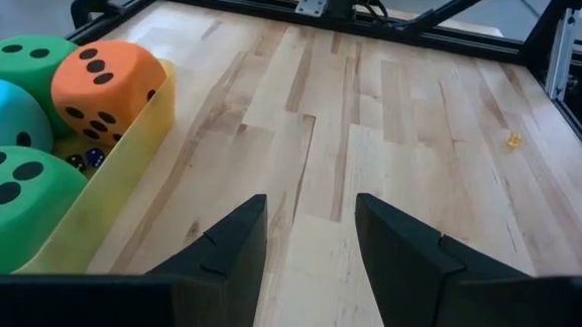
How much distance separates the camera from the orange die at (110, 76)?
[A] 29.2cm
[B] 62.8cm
[A] 29.2cm
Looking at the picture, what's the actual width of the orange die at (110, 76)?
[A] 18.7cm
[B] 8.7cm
[B] 8.7cm
